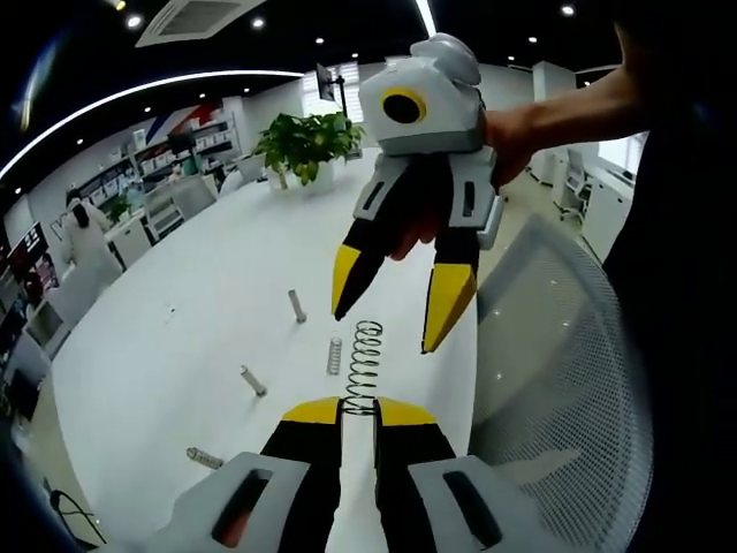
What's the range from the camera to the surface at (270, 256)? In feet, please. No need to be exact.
roughly 2 ft
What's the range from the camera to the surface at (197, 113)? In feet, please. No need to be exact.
roughly 12 ft
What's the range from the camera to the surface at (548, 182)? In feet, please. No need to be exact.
roughly 10 ft
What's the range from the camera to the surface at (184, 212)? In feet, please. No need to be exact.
roughly 8 ft
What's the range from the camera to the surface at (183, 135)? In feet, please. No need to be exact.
roughly 8 ft
